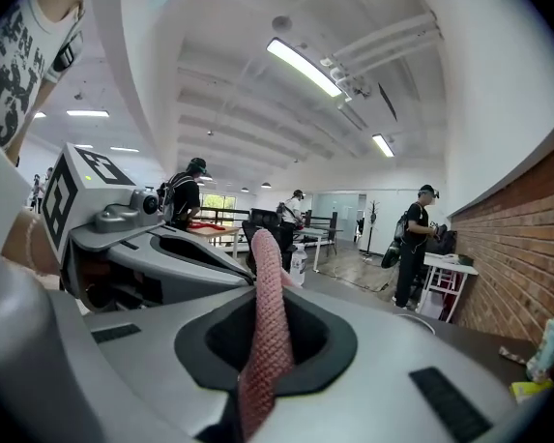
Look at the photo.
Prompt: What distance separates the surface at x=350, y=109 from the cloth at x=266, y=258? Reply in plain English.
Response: My estimate is 2.98 metres.

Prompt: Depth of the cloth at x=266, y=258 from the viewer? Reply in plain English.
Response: I'd estimate 0.11 metres.

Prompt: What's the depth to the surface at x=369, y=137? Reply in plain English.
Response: The surface at x=369, y=137 sits about 3.50 metres away.

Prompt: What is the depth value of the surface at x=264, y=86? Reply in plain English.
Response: It's about 2.14 metres away.

